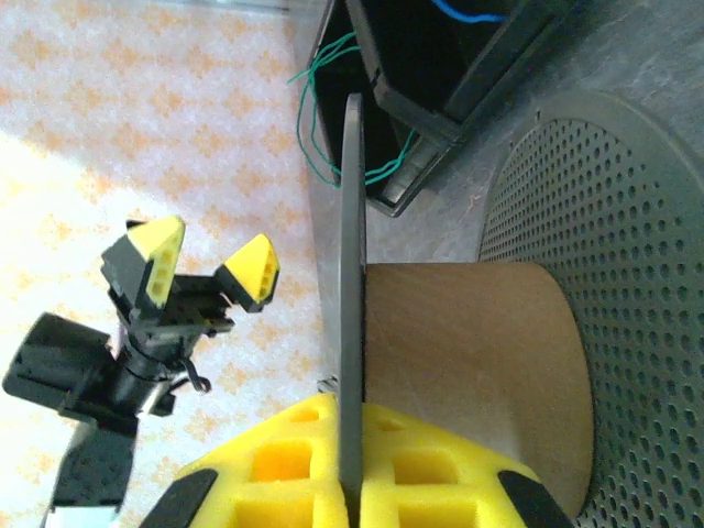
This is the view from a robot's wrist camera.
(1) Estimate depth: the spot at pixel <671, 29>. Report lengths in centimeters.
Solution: It's about 20.0 cm away.
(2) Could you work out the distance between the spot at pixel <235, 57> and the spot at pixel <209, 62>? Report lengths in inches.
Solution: 1.9 in or so.
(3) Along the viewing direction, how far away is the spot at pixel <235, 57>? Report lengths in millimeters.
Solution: I'd say 784 mm.
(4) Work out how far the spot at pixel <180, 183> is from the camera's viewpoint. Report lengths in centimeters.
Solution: Its depth is about 74.5 cm.
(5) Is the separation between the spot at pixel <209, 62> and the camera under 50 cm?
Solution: no
